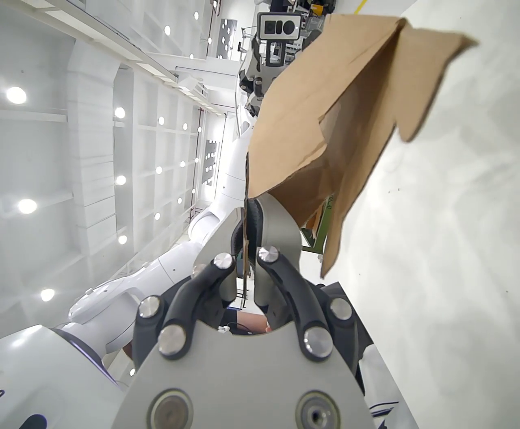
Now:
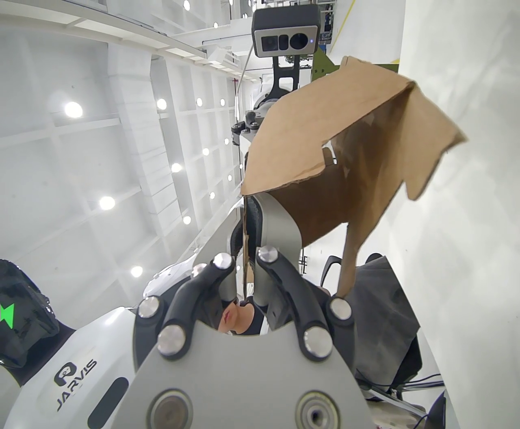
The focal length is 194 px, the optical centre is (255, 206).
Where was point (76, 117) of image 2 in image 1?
[18, 103]
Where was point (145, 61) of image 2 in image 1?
[111, 67]
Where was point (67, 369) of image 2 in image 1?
out of view
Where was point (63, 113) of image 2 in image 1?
[4, 96]
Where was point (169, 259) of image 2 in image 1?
[91, 285]
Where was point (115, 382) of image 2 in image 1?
[29, 420]
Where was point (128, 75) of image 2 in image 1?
[89, 76]
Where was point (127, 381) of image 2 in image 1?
[45, 418]
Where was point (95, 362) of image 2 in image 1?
[2, 391]
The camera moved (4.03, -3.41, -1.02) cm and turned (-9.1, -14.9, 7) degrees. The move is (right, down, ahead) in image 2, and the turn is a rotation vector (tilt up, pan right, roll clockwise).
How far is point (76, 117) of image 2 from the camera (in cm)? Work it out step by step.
Match in image 1: (18, 103)
Lens distortion: too large to triangulate
Depth: about 323.3 cm
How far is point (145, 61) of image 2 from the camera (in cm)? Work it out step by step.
Match in image 1: (111, 67)
Lens distortion: too large to triangulate
Depth: about 405.0 cm
